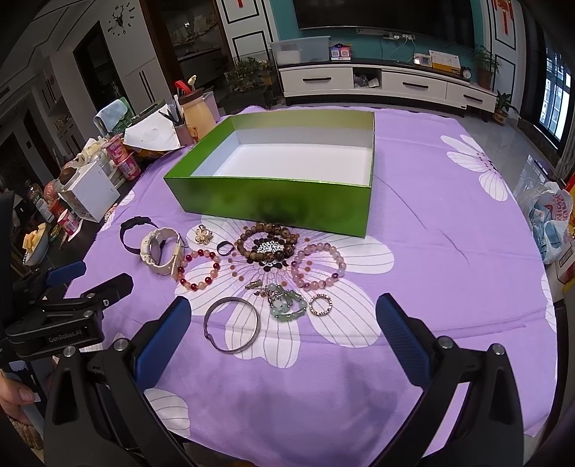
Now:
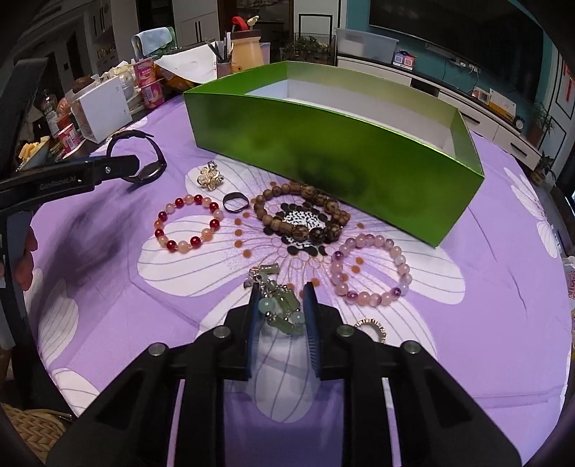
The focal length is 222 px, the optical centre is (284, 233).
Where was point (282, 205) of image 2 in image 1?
[254, 241]
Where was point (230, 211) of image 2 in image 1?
[223, 255]
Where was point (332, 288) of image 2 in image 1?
[294, 284]
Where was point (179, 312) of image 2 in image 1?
[211, 324]
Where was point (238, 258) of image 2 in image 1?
[236, 282]
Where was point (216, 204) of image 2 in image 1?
[213, 252]
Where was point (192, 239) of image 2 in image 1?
[206, 279]
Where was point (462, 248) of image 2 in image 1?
[390, 230]
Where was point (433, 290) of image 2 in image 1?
[366, 267]
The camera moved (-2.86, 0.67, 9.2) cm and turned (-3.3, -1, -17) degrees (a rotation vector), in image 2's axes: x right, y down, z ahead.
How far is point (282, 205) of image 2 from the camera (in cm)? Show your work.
Same point in image 1: (254, 241)
Lens distortion: small
With the camera's turn undone = (254, 241) rotated by (3.3, 1, 17) degrees = (259, 220)
Shift in x = 259 − 282 = -23 px
Pixels from centre = 259 − 284 = -25 px
Depth = (focal length × move right − pixels from centre × move ahead) / shift = (222 × (-2.86) − (-25) × 9.2) / (-23) = (-634.92 − (-230)) / (-23) = -404.92 / (-23) = 17.6 cm
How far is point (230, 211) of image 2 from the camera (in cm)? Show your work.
Same point in image 1: (223, 255)
Lens distortion: small
With the camera's turn undone = (223, 255) rotated by (3.3, 1, 17) degrees = (225, 224)
Shift in y = 224 − 211 = 13 px
Pixels from centre = 224 − 233 = -9 px
Depth = (focal length × move down − pixels from centre × move ahead) / shift = (222 × 0.67 − (-9) × 9.2) / 13 = (148.74 − (-82.8)) / 13 = 231.54 / 13 = 17.8 cm
